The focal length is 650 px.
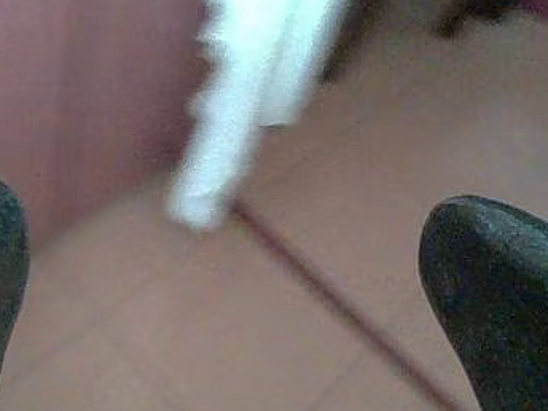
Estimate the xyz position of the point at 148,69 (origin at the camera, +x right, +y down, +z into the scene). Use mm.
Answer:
(-152, -165, 770)

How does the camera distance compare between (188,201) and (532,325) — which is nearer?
(532,325)

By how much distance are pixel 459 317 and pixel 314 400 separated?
84.9 centimetres

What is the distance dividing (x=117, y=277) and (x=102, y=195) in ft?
0.398

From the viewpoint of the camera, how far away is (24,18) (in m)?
0.522

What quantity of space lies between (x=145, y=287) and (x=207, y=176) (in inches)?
7.47

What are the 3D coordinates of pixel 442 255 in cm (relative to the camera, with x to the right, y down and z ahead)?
(2.5, 0.8, 10.3)

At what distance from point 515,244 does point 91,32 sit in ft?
1.954

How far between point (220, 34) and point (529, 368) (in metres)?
0.688

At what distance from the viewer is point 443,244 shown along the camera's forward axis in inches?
4.02

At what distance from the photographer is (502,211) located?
0.316ft

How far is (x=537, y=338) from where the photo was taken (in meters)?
0.079

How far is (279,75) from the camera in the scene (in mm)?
780

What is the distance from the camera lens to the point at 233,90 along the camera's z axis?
2.500 ft

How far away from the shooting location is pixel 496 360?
0.087 meters

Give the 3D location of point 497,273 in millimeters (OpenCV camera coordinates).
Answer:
(28, 9, 87)

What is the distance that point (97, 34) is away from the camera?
0.626 m

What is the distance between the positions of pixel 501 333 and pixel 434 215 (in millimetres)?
25

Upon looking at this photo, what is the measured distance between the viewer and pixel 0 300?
8.5cm
